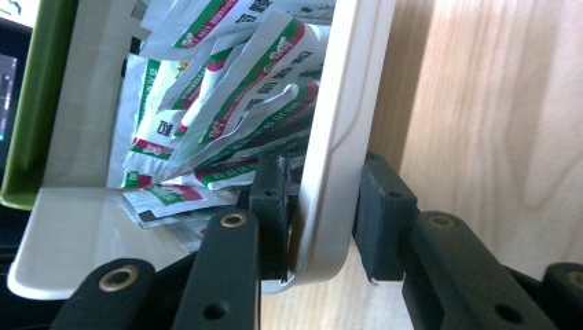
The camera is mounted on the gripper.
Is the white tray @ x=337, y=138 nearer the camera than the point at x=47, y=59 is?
Yes
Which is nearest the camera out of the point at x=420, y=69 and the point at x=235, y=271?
The point at x=235, y=271
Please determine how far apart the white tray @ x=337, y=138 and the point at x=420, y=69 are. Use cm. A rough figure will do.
7 cm
